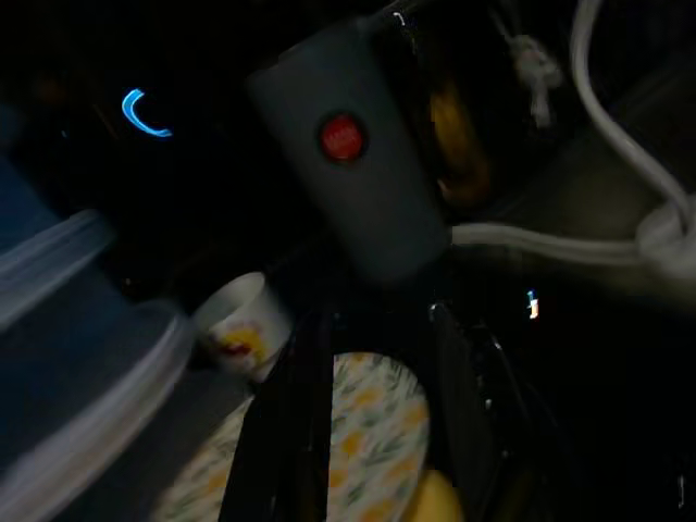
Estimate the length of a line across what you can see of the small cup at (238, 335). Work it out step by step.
True size ≈ 7.3 cm
Edges: (213, 352), (281, 309)
Apparent size = √((281 − 213)² + (352 − 309)²) = 80 px
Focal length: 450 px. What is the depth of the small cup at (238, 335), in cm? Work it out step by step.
Distance from the camera = focal length × true size / apparent size = 450 × 7.3 / 80 = 41.1 cm
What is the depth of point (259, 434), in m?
0.07
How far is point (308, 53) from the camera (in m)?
0.36
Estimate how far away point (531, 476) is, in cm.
6.1
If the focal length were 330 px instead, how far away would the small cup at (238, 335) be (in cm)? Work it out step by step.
Distance from the camera = focal length × true size / apparent size = 330 × 7.3 / 80 = 30.1 cm
